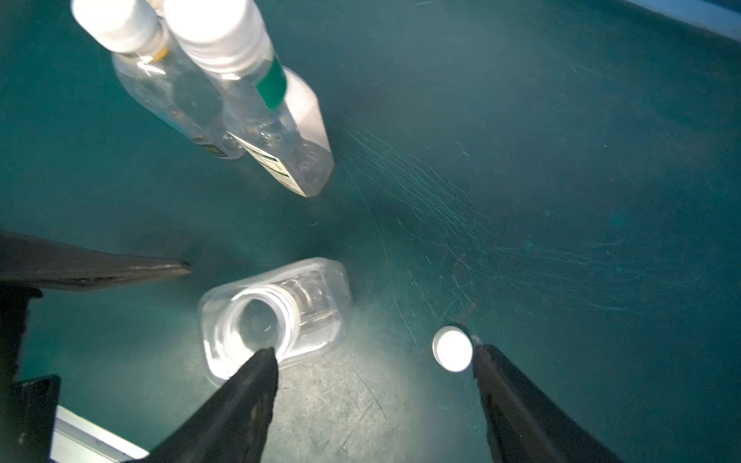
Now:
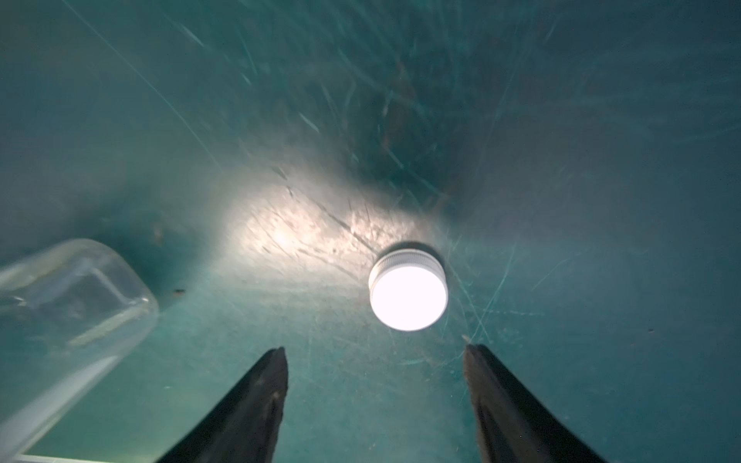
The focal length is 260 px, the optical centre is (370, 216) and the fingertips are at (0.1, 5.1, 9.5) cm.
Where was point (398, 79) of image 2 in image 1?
[462, 255]
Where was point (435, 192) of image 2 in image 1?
[470, 301]
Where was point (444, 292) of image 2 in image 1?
[471, 352]
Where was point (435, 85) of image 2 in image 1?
[474, 261]
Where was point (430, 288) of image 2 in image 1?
[462, 346]
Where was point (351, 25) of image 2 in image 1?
[450, 235]
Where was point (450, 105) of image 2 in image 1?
[479, 269]
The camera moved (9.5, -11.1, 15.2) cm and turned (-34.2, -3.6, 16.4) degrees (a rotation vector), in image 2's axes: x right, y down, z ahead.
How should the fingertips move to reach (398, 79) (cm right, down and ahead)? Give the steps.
Same point in image 1: (462, 255)
Lens distortion: small
Corrected for the turn = (462, 255) rotated by (34.2, 3.6, -16.4) degrees = (478, 55)
Shift in x = 478 − 398 = 80 px
Pixels from centre = 478 − 370 = 108 px
Depth = (focal length × move right − pixels from centre × move ahead) / shift = (260 × 9.5 − 108 × 15.2) / 80 = (2470 − 1641.6) / 80 = 828.4 / 80 = 10.4 cm
Right of the camera ≈ 1.1 cm
Down from the camera ≈ -5.1 cm
Offset = (right, down, depth) − fingertips = (1.1, -5.1, 10.4) − (0.1, 5.1, 9.5) = (1.0, -10.2, 0.9) cm
Between the fingers? no
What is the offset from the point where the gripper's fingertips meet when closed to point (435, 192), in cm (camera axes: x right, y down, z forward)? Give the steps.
Same point in image 1: (470, 301)
Lens distortion: small, but non-square pixels can throw off triangulation
Estimated depth ≈ 12.2 cm
Right of the camera = (x − centre x) × depth / focal length = (435 − 370) × 12.2 / 260 = 3.0 cm
Down from the camera = (y − centre y) × depth / focal length = (192 − 216) × 12.2 / 260 = -1.1 cm
Offset = (right, down, depth) − fingertips = (3.0, -1.1, 12.2) − (0.1, 5.1, 9.5) = (2.9, -6.2, 2.7) cm
Between the fingers? no
